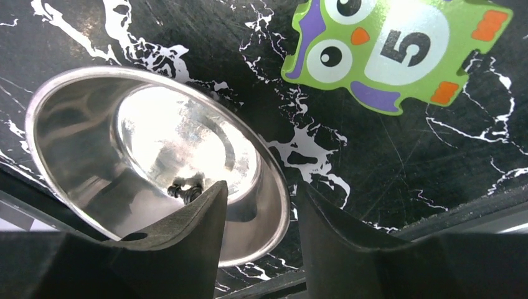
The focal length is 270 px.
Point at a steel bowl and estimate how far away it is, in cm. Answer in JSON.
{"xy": [131, 135], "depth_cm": 17.0}
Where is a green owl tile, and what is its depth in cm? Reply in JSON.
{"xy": [383, 48], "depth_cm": 9.8}
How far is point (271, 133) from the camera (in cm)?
15.3
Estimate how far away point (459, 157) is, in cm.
14.2
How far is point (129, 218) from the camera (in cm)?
18.5
